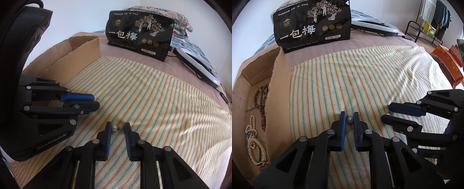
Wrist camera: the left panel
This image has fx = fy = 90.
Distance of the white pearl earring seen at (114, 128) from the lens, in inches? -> Around 4.7 in.
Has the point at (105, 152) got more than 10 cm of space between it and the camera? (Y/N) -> N.
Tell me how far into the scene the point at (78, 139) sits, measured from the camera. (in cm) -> Around 11.4 cm.
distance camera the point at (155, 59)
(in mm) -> Around 243 mm.
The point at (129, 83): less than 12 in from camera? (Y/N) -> Y.
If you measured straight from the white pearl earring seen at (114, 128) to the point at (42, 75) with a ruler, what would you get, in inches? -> Around 5.9 in.
